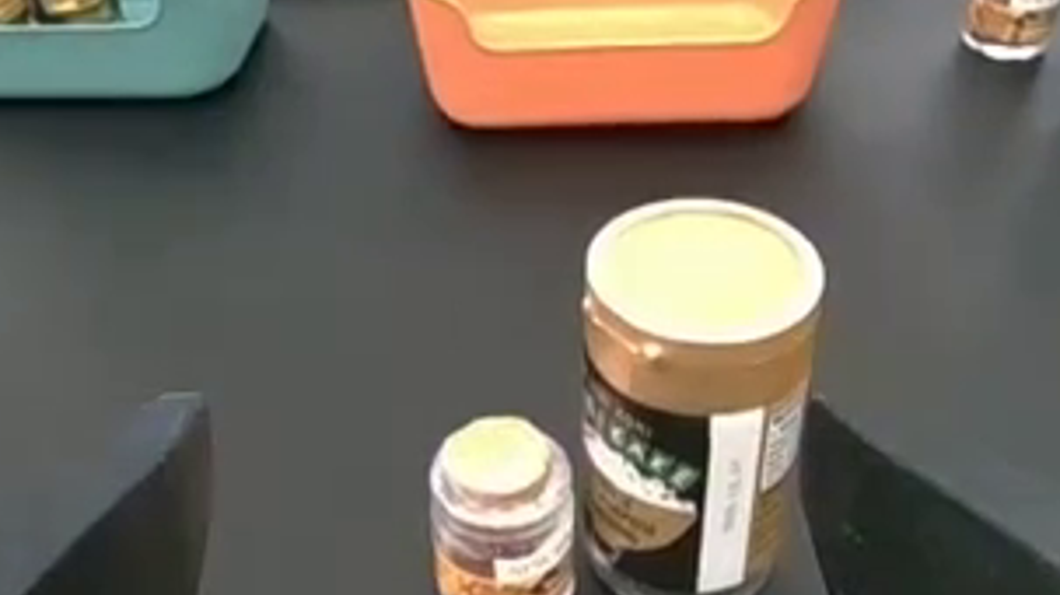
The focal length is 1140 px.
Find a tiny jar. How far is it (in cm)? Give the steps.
Location: (502, 526)
Endpoints: (432, 528), (575, 528)
Size in the image = 575 - 432 = 143 px
Real size ≈ 4.1 cm
Depth = focal length · real size / size in the image = 1140 · 4.1 / 143 = 32.7 cm
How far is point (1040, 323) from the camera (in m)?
0.42
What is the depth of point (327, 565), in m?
0.36
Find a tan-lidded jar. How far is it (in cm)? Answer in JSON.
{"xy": [704, 404], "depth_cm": 28.0}
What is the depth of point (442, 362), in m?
0.43
